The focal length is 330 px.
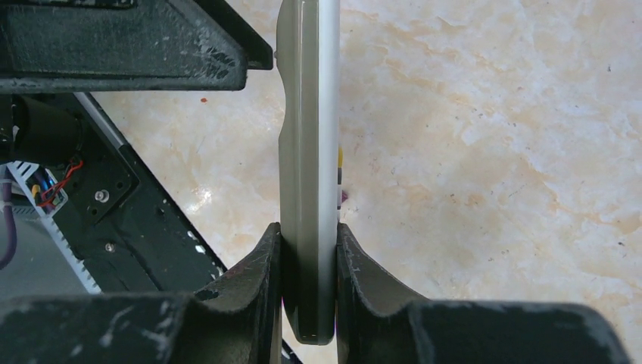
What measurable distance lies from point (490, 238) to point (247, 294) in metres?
0.254

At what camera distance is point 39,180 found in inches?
14.51

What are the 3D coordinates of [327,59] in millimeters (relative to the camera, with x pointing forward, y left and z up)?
(101, -2, 38)

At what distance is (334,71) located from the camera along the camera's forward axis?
0.103 m

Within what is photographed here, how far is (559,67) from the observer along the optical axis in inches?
10.72

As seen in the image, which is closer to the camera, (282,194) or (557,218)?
(282,194)

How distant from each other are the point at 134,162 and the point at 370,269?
1.096ft

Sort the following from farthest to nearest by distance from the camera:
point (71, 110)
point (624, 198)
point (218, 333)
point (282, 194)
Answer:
point (71, 110), point (624, 198), point (282, 194), point (218, 333)

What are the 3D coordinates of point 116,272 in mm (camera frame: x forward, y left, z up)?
(331, 210, -90)

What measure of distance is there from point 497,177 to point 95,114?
41.6 cm

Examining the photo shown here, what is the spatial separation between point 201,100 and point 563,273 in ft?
1.192

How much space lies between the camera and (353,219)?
0.295m

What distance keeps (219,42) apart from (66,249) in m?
0.368

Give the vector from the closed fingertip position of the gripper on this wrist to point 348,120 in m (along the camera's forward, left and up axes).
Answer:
(0.156, -0.029, 0.080)

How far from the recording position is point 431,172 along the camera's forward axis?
0.285 metres

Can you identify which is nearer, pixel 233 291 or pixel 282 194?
pixel 233 291

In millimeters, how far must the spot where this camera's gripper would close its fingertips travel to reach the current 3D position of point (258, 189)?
177

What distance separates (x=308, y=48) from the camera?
0.099 m

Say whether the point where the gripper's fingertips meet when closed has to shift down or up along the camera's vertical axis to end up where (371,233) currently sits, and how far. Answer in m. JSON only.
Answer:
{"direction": "down", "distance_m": 0.023}

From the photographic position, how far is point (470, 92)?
28.5cm

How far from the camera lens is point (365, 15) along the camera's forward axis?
31.1 centimetres

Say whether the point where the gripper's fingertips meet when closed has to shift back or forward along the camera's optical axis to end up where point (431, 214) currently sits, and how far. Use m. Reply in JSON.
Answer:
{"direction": "forward", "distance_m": 0.133}

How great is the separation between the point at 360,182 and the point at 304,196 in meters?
0.192

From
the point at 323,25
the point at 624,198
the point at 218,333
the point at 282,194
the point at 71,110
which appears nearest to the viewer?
the point at 218,333

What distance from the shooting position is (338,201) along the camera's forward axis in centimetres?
11.4

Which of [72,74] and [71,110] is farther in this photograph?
[71,110]

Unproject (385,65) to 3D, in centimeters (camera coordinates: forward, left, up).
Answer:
(30.2, -6.0, 11.0)
